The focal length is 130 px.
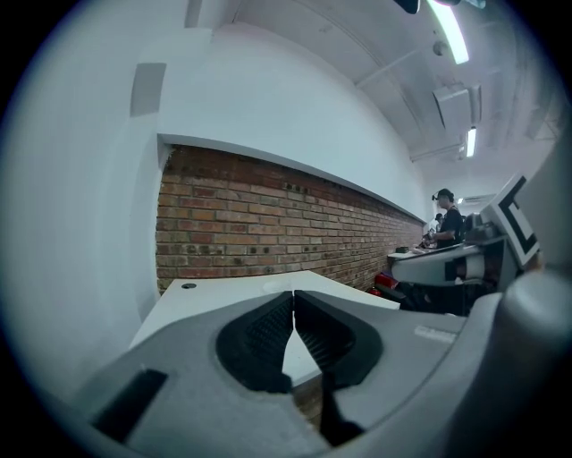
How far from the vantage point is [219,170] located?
2.134 feet

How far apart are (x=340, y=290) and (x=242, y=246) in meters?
0.539

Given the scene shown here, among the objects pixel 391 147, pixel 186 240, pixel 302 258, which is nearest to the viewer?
pixel 186 240

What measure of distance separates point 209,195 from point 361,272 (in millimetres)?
1456

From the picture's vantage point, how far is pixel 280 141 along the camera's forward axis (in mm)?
668

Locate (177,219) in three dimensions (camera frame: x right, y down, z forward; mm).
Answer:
(-537, -44, 549)

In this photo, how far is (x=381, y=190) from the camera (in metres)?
1.253

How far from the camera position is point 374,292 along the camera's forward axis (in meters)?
1.246

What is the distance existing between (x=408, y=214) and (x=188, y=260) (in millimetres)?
3141

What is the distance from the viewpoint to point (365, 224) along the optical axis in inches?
51.39

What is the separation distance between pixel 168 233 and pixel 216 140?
1.612 feet

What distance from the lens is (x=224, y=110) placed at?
1.677ft

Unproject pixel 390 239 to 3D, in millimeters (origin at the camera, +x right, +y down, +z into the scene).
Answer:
(1450, 152, 1651)

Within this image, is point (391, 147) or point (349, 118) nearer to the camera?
point (349, 118)

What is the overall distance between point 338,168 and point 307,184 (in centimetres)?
25.5

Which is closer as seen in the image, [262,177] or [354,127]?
[262,177]

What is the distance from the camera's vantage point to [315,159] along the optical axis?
0.793 meters

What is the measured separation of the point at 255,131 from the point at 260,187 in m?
0.305

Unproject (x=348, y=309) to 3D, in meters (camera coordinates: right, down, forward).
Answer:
(0.035, 0.048, 0.069)

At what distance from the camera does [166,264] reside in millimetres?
514

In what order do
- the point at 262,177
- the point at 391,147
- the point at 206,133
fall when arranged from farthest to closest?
the point at 391,147
the point at 262,177
the point at 206,133

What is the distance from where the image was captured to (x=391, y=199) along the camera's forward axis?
1401mm

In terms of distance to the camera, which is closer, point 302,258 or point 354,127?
point 302,258
